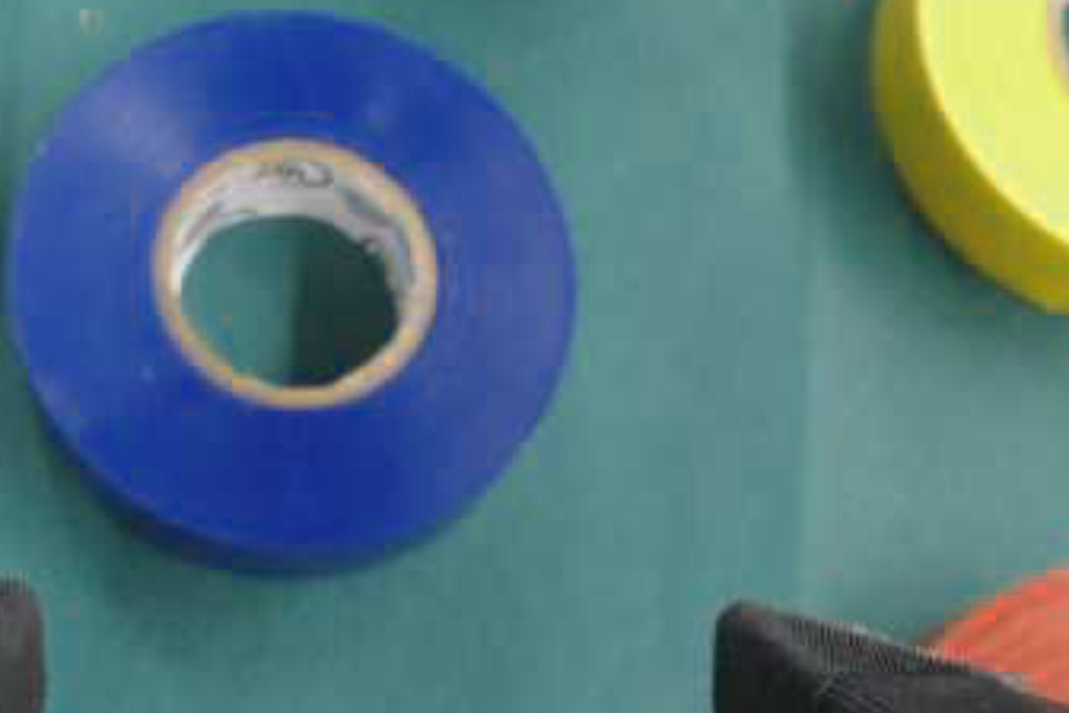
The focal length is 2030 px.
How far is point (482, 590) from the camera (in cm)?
27.7
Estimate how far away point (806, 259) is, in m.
0.294
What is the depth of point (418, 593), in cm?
27.6
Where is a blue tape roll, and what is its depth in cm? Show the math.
Location: (246, 116)
Opposite edges: (89, 85), (489, 486)
Apparent span = sqrt((489 - 89)^2 + (486 - 85)^2) = 566 px
Physical span: about 7.5 cm
Distance = focal length * physical span / apparent span = 2030 * 7.5 / 566 = 26.9 cm
